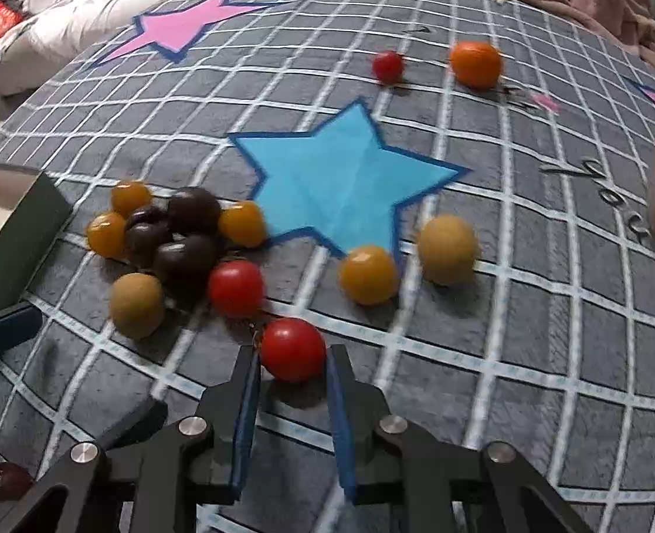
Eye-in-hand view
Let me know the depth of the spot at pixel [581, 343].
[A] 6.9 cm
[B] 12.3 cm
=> B
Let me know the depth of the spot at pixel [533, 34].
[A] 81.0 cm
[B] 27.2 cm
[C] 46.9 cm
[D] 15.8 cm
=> B
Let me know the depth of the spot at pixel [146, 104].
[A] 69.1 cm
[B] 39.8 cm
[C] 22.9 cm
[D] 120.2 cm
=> C
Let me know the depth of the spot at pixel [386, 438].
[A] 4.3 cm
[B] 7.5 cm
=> B
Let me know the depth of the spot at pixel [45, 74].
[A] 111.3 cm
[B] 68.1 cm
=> A
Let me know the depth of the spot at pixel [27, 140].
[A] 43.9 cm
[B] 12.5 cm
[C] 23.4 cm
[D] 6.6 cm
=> C
